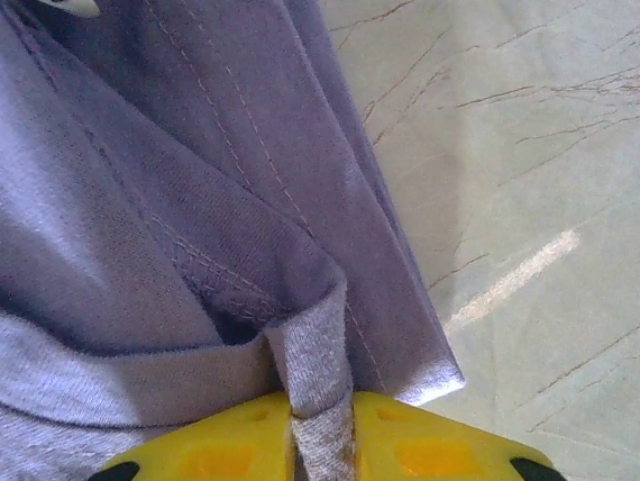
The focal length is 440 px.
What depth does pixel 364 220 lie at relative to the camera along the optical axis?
89 millimetres

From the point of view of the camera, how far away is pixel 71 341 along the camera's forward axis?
0.077 meters

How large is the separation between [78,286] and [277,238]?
37mm

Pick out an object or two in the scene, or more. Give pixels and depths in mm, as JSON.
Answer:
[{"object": "t-shirt", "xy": [192, 180], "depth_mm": 85}]

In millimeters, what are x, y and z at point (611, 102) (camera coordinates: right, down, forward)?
(65, -31, 98)

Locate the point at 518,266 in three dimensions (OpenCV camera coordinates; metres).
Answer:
(0.045, 0.006, 0.100)

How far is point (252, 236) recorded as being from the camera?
0.284ft

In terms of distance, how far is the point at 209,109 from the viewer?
0.281 ft

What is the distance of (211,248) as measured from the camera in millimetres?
85

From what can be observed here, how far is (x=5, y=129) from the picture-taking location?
72mm

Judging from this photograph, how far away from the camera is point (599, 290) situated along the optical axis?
0.336 ft

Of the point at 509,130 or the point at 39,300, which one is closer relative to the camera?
the point at 39,300

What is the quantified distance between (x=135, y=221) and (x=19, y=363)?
0.103ft

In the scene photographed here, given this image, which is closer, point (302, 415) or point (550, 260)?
point (302, 415)

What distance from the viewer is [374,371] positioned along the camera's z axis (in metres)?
0.092

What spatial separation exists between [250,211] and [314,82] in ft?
0.092

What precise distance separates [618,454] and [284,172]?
107 mm
